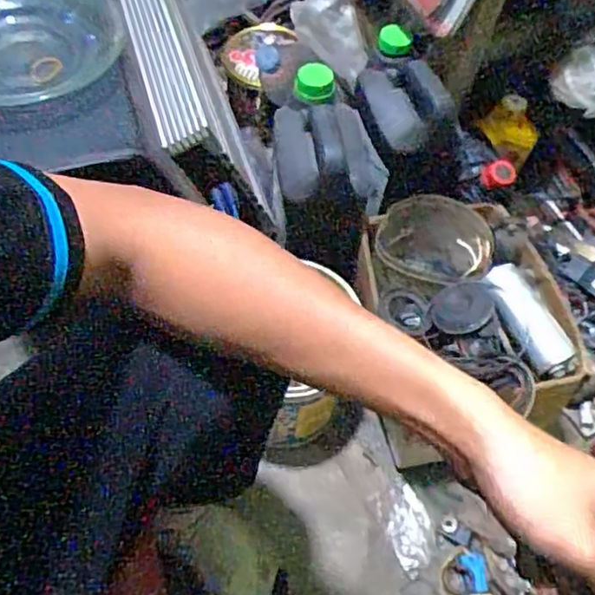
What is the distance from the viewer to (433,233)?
2.595ft

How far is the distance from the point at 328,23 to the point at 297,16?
58 mm

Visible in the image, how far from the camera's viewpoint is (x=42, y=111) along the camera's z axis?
0.610 m

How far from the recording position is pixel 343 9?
926 millimetres

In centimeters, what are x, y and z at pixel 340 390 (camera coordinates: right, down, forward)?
(2.3, 5.1, 34.5)

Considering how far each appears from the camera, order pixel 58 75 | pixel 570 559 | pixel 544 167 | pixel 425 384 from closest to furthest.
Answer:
pixel 570 559 → pixel 425 384 → pixel 58 75 → pixel 544 167

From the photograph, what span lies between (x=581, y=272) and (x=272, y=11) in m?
0.704

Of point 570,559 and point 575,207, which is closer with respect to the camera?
point 570,559

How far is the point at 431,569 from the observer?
78.0 centimetres

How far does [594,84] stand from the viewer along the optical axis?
0.832 m

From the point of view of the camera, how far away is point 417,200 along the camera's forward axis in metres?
0.811

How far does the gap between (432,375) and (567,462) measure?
74mm

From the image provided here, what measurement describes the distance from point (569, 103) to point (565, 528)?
0.732 meters

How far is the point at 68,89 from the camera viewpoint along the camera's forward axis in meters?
0.607

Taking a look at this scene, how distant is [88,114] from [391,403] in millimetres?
460

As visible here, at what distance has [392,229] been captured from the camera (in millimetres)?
799

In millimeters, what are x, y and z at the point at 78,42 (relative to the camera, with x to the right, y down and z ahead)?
(-241, -281, 658)

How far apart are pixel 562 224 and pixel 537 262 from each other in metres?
0.172

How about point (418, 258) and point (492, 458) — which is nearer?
point (492, 458)

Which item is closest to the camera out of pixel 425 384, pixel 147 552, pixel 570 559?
pixel 570 559

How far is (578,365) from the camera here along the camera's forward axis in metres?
0.706

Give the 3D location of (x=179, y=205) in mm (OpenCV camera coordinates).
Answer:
(-72, -57, 376)

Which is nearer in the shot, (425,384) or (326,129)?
(425,384)
